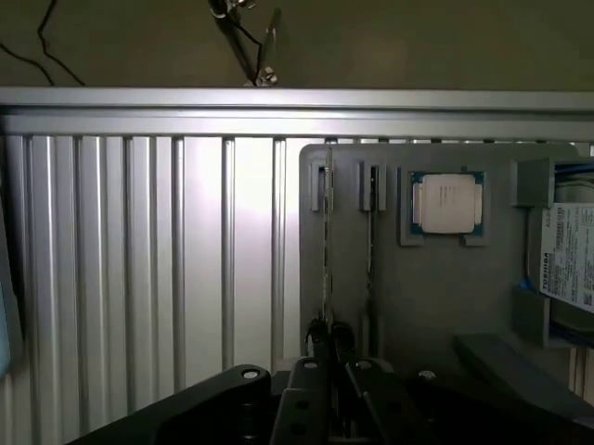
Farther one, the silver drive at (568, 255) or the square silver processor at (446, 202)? the square silver processor
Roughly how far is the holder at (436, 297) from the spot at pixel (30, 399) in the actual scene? 33.3 cm
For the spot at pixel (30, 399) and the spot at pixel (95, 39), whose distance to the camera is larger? the spot at pixel (95, 39)
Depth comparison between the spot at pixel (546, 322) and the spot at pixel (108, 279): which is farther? the spot at pixel (108, 279)
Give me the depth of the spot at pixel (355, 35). 111.1 cm
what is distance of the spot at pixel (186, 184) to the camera 28.3 cm
